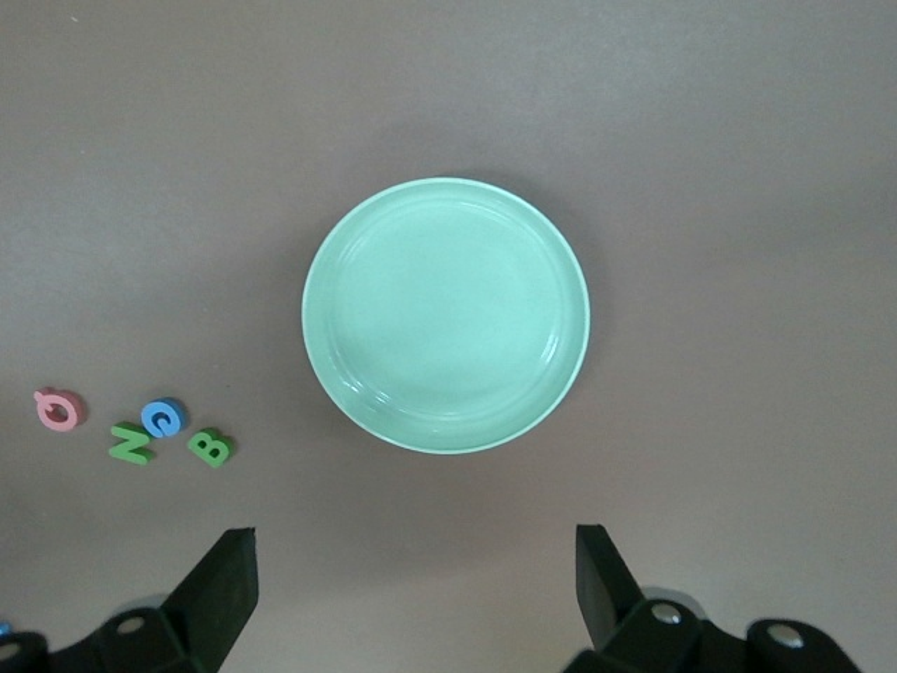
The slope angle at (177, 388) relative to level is 0 deg.
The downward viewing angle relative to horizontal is 71 deg.
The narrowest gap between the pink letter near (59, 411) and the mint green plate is 20.7 centimetres.
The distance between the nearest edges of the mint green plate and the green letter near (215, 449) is 10.9 centimetres.
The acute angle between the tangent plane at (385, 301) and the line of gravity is 88 deg.
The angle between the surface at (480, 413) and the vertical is 65 deg.
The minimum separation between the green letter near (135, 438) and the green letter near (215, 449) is 3.2 centimetres.
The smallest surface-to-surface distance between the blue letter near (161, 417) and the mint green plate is 12.8 centimetres.
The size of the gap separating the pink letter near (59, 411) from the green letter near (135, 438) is 2.5 centimetres.
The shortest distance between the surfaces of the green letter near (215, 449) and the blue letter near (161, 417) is 1.1 centimetres.
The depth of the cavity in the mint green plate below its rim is 2.3 centimetres.
